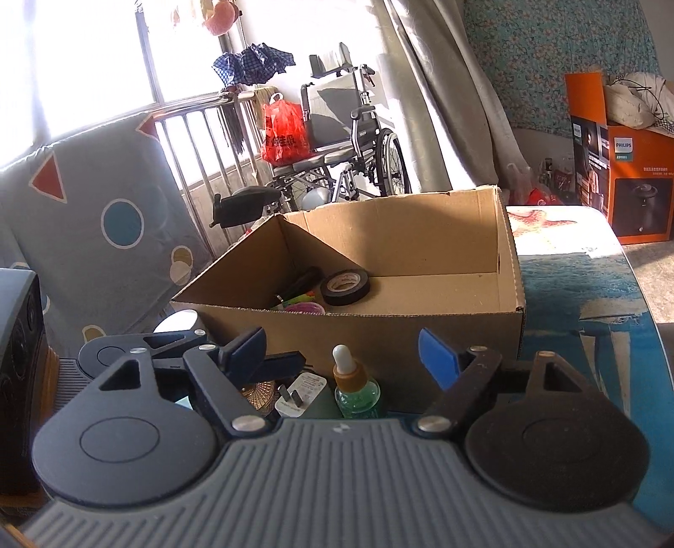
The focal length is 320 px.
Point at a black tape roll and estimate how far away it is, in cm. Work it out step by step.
Pixel: (342, 288)
Edges: (322, 295), (368, 279)
Size in pixels = sqrt((368 - 322)^2 + (295 - 279)^2) = 49 px
True size: about 6.5 cm
Depth = focal length * true size / size in pixels = 320 * 6.5 / 49 = 42.4 cm
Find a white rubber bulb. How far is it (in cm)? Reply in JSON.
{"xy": [345, 364], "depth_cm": 19.3}
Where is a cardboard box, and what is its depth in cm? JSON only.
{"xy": [438, 257], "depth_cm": 39.5}
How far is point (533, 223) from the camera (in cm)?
45.8
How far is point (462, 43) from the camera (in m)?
0.967
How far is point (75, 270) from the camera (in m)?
0.917
